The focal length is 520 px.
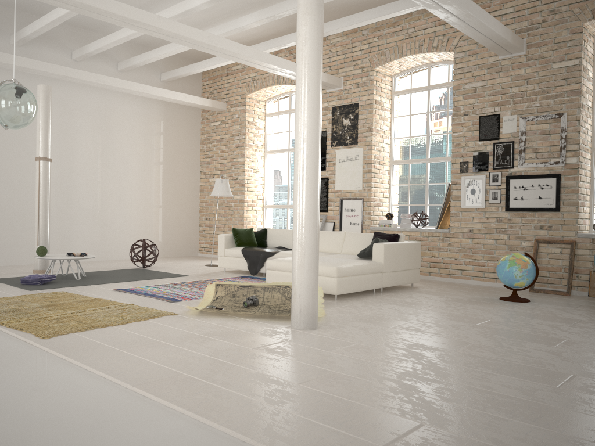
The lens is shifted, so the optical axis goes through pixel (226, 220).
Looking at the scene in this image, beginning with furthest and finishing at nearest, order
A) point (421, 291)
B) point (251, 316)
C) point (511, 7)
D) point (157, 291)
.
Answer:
point (511, 7) > point (421, 291) > point (157, 291) > point (251, 316)

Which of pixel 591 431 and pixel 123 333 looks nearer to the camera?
pixel 591 431

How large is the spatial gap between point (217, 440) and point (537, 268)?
5576 millimetres

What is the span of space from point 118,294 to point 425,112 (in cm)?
646

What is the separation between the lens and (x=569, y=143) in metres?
7.20

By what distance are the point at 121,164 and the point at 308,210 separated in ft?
24.5

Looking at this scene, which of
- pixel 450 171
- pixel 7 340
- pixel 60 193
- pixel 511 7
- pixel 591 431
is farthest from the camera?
pixel 60 193

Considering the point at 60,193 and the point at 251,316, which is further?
the point at 60,193

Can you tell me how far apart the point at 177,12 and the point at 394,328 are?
18.9 ft

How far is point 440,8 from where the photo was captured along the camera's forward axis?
20.0 feet

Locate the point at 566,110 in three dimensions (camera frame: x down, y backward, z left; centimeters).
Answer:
(-154, -724, -476)

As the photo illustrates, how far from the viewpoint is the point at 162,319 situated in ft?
16.3

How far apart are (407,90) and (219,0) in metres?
4.15

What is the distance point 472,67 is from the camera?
8156mm

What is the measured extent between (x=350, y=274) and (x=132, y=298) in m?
2.65

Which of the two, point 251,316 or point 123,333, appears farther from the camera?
point 251,316

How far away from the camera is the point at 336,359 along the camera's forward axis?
12.0ft

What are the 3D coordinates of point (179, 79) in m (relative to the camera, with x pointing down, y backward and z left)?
(-3.37, -12.37, 1.10)

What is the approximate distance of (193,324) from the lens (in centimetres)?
476

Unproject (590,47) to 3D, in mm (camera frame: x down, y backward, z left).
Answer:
(-2464, -7375, -5182)

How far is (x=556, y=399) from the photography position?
293cm

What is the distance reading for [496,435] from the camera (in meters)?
2.42

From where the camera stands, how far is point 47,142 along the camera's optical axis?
28.0 feet
